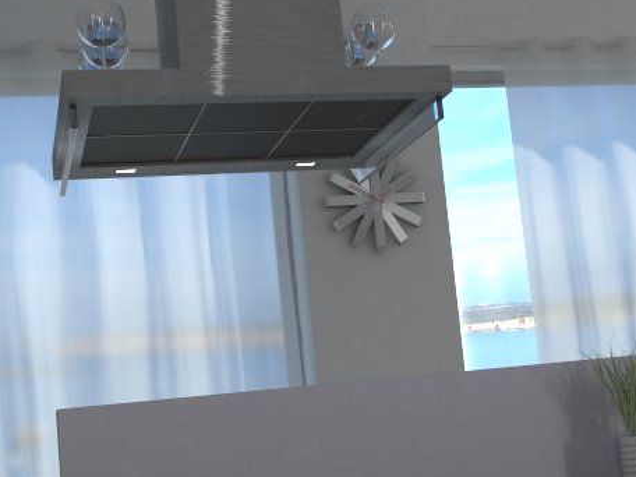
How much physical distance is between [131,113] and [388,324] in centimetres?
301

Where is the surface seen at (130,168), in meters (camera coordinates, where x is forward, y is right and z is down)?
(3.78, -0.56, -0.21)

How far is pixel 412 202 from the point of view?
20.1 feet

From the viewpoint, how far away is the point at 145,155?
3.68 meters

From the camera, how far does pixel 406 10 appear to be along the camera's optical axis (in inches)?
248

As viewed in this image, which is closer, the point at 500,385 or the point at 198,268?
the point at 500,385

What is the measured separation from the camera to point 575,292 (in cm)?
633

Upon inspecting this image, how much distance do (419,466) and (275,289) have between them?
9.99 ft

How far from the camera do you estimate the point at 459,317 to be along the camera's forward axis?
6390mm

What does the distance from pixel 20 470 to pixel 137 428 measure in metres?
2.97

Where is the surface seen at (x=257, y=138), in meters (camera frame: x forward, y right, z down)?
(3.59, -0.17, -0.29)

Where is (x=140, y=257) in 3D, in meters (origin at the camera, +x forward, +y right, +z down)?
(5.82, -0.82, 0.09)

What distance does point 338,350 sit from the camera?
5.92m

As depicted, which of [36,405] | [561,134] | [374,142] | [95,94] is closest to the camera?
[95,94]

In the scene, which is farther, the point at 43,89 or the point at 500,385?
the point at 43,89

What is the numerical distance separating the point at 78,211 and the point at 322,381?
1.39m

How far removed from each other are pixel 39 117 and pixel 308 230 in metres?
1.36

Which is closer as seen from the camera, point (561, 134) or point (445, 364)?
point (445, 364)

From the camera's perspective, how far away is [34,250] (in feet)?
18.9

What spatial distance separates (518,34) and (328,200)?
1502 mm

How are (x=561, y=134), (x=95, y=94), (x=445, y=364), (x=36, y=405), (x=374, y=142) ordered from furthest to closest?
(x=561, y=134)
(x=445, y=364)
(x=36, y=405)
(x=374, y=142)
(x=95, y=94)

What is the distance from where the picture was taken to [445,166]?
6513 mm

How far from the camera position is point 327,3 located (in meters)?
3.18
